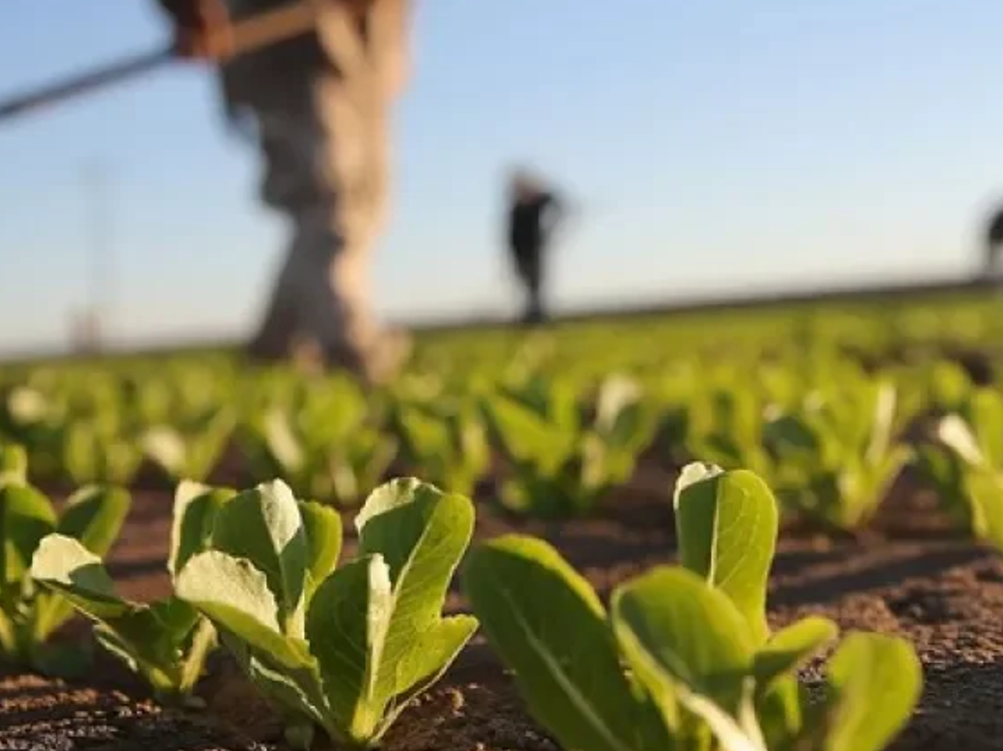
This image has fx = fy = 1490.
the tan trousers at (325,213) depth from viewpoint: 12.2 ft
